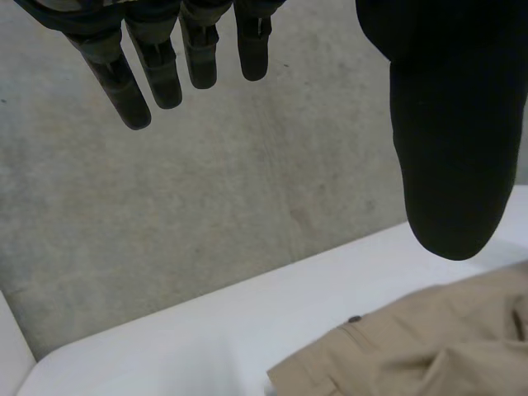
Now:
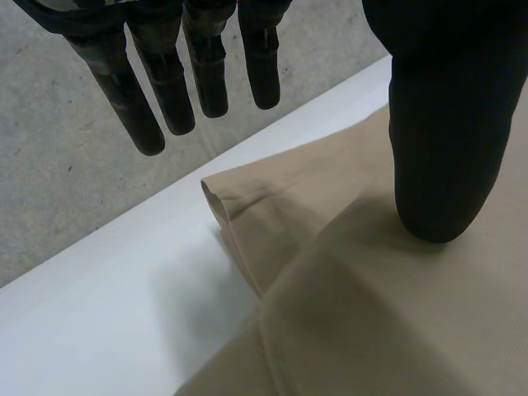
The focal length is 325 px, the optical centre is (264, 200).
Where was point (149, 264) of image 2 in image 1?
[237, 346]
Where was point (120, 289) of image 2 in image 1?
[215, 359]
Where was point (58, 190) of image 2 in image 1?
[185, 263]
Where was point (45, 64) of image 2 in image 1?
[203, 183]
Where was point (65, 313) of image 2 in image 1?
[177, 363]
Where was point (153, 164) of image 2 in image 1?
[252, 258]
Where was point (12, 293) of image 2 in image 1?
[141, 329]
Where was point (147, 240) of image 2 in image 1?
[237, 323]
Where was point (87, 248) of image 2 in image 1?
[194, 311]
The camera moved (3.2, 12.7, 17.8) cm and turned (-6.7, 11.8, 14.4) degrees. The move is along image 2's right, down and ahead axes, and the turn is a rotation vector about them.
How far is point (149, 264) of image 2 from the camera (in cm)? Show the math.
Match in image 1: (237, 346)
Lens distortion: small
Corrected for the turn = (237, 346) rotated by (6.7, -11.8, -14.4) degrees = (203, 316)
Shift in x = 203 - 149 = 54 px
Pixels from centre = 203 - 264 = -61 px
Depth = (focal length * move right - pixels from centre * move ahead) / shift = (325 * 3.2 - (-61) * 17.8) / 54 = (1040 - (-1085.8)) / 54 = 2125.8 / 54 = 39.4 cm
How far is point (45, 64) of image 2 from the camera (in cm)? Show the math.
Match in image 1: (203, 183)
Lens distortion: small
Corrected for the turn = (203, 183) rotated by (6.7, -11.8, -14.4) degrees = (122, 168)
Shift in y = 168 - 64 = 104 px
Pixels from centre = 168 - 200 = -32 px
Depth = (focal length * move down - pixels from centre * move ahead) / shift = (325 * 12.7 - (-32) * 17.8) / 104 = (4127.5 - (-569.6)) / 104 = 4697.1 / 104 = 45.2 cm
